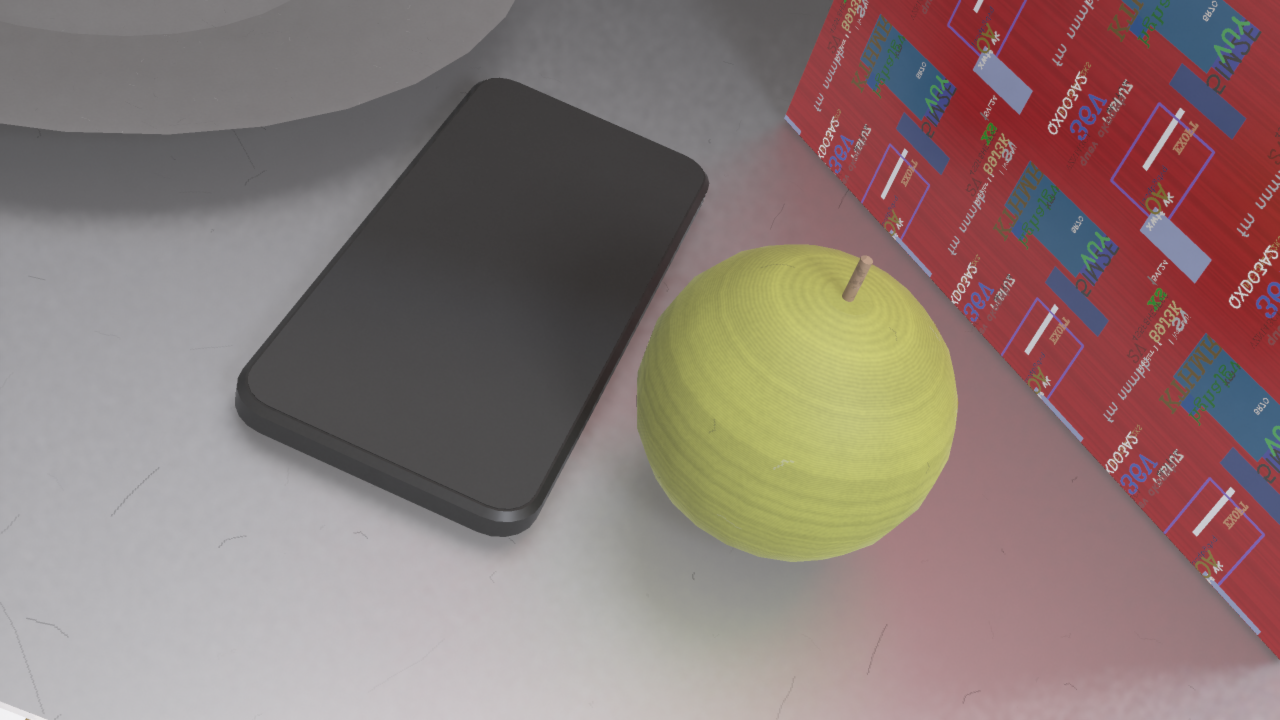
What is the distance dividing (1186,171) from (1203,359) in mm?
43

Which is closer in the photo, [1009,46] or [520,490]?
[520,490]

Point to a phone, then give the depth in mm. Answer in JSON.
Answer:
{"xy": [479, 308], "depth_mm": 348}

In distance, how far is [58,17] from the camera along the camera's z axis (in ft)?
1.26

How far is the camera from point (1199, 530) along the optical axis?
1.182 ft

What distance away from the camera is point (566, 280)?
0.36 meters

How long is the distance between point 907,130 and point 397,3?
0.14 metres

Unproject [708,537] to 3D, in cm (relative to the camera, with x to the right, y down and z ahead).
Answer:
(1.5, 3.8, 33.0)

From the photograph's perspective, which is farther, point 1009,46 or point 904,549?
point 1009,46

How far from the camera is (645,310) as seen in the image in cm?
37.0

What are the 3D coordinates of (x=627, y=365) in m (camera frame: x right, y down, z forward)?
(-0.003, 0.001, 0.360)

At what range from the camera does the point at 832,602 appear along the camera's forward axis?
0.33 metres

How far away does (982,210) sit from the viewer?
393 mm

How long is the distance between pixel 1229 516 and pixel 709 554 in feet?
0.41

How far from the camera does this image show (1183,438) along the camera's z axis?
0.36 metres

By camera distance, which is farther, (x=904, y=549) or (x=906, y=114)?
(x=906, y=114)

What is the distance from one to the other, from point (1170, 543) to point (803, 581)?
101mm

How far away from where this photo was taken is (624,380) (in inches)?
14.03
